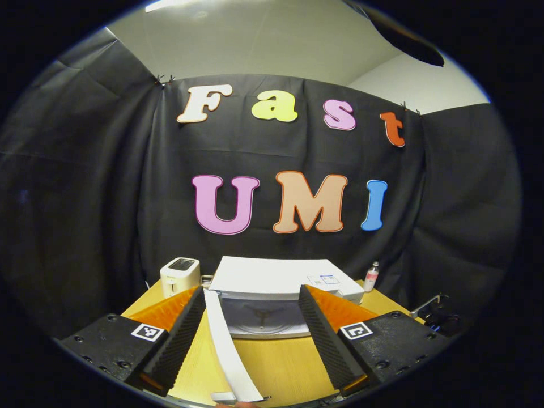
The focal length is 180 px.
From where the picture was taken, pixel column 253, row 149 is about 0.780 meters away.
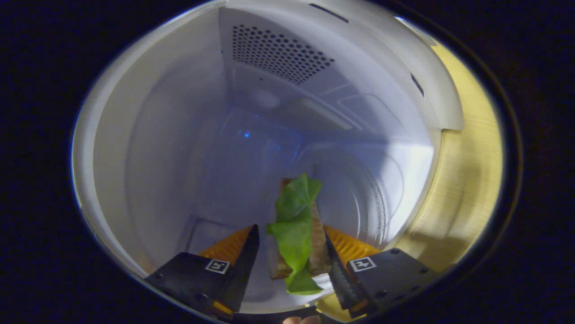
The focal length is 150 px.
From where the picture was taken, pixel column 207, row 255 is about 0.071 meters away.
